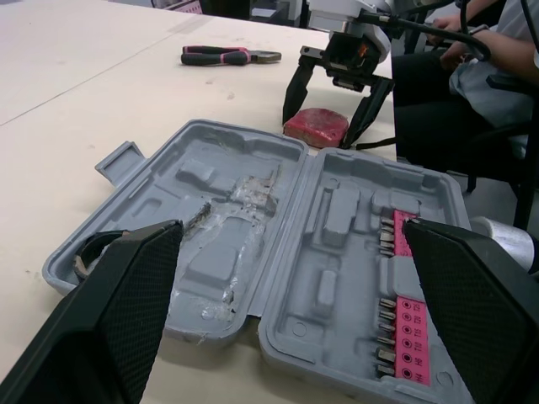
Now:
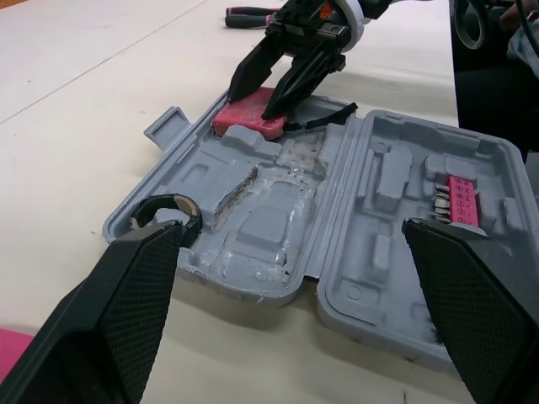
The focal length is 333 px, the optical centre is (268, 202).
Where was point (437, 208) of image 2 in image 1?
[382, 241]
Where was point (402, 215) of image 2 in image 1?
[351, 248]
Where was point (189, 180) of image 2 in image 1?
[141, 215]
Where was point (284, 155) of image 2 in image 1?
[237, 190]
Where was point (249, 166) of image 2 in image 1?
[202, 201]
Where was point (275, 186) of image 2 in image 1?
[227, 222]
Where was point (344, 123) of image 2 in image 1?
[297, 160]
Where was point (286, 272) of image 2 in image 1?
[232, 310]
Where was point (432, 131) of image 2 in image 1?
[380, 167]
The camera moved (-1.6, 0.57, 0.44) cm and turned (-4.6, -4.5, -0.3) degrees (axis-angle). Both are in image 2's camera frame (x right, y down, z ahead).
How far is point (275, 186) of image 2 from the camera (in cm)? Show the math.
In image 1: (227, 222)
Lens distortion: small
Without the rotation = (227, 222) rotated by (4.6, 4.5, 0.3) degrees = (253, 195)
Disparity in x = 253 - 275 = -22 px
Pixels from centre = 253 - 268 = -15 px
Depth = (focal length * move right - pixels from centre * move ahead) / disparity = (333 * (-1.6) - (-15) * 0.44) / (-22) = (-532.8 - (-6.6)) / (-22) = -526.2 / (-22) = 23.9 cm
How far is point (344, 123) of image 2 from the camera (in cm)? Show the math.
In image 1: (297, 160)
Lens distortion: small
Without the rotation = (297, 160) rotated by (4.6, 4.5, 0.3) degrees = (324, 132)
Disparity in x = 324 - 344 = -20 px
Pixels from centre = 324 - 268 = 56 px
Depth = (focal length * move right - pixels from centre * move ahead) / disparity = (333 * (-1.6) - 56 * 0.44) / (-20) = (-532.8 - 24.64) / (-20) = -557.44 / (-20) = 27.9 cm
